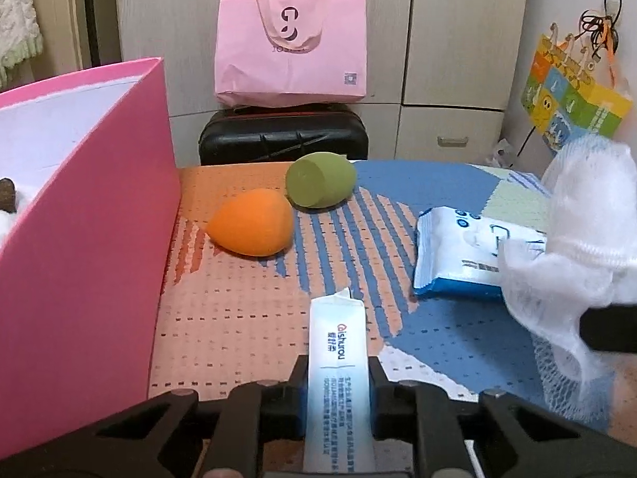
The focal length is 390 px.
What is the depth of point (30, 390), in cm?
6.6
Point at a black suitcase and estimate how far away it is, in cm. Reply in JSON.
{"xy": [244, 135], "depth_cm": 72.4}
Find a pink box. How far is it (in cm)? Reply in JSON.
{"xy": [48, 351], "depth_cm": 7.7}
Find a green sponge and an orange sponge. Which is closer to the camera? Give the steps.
Green sponge: at (323, 178), depth ≈ 25.6 cm
Orange sponge: at (256, 223), depth ≈ 21.4 cm
Depths: 21.4 < 25.6
Answer: orange sponge
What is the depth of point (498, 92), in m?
0.975
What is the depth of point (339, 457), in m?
0.105
